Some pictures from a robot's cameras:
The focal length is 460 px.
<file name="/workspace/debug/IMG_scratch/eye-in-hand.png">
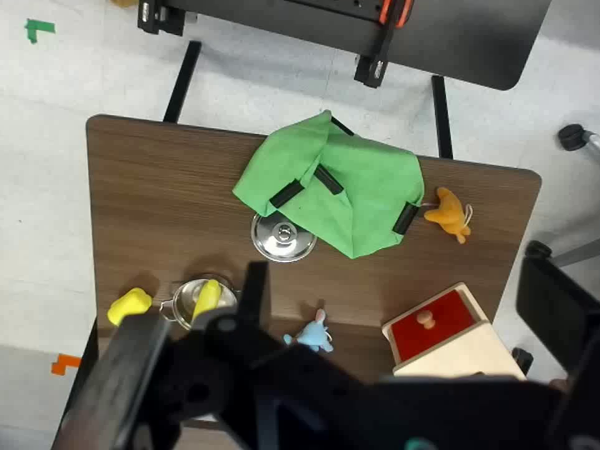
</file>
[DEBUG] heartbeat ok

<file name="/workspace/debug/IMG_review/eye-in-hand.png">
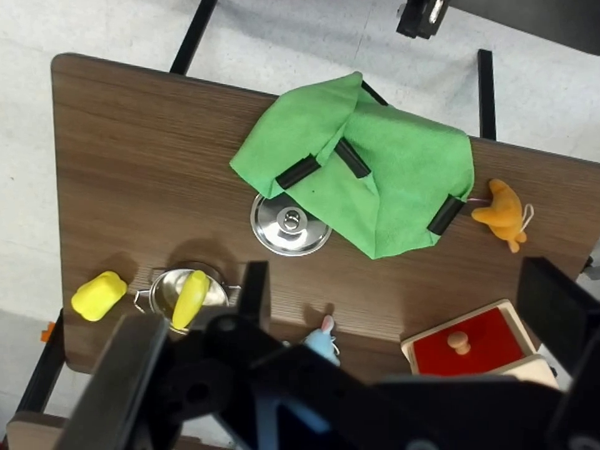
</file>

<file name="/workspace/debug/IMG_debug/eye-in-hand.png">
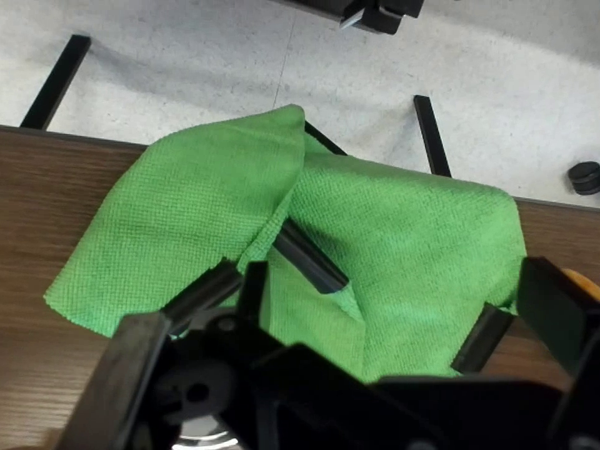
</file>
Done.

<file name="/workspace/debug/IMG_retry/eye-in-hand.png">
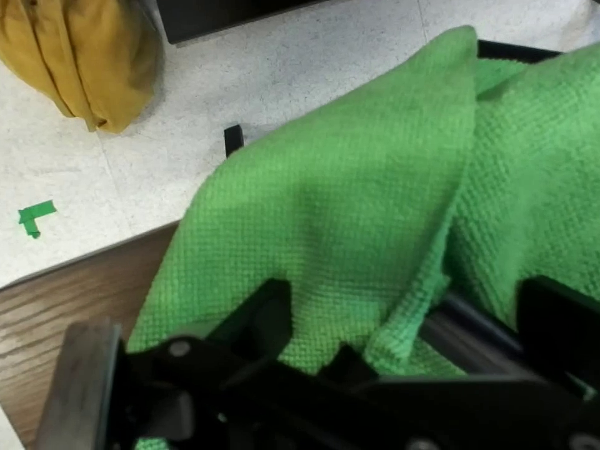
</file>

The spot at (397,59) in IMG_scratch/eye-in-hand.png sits 21.5 inches from the camera.
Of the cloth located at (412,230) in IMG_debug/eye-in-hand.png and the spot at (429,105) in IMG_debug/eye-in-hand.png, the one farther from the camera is the spot at (429,105) in IMG_debug/eye-in-hand.png.
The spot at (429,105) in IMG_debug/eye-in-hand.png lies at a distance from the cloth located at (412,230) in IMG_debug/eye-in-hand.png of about 28.0 inches.
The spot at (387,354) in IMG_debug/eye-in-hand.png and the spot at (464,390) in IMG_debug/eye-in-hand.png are 6.1 inches apart.
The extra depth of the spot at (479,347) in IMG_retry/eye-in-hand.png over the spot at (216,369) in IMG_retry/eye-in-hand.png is 1.2 inches.
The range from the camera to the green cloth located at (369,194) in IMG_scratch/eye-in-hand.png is 23.8 inches.
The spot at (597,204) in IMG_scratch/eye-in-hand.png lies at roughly 52.2 inches from the camera.
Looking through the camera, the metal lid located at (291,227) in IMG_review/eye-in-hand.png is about 21.1 inches away.
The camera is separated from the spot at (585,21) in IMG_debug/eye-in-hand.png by 34.8 inches.
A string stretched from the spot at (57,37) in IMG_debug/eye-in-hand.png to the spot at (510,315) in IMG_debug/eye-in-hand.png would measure 35.3 inches.
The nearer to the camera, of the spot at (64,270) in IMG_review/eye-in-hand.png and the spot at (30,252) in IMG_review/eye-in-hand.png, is the spot at (64,270) in IMG_review/eye-in-hand.png.
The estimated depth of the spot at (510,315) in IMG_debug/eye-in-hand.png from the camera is 9.7 inches.
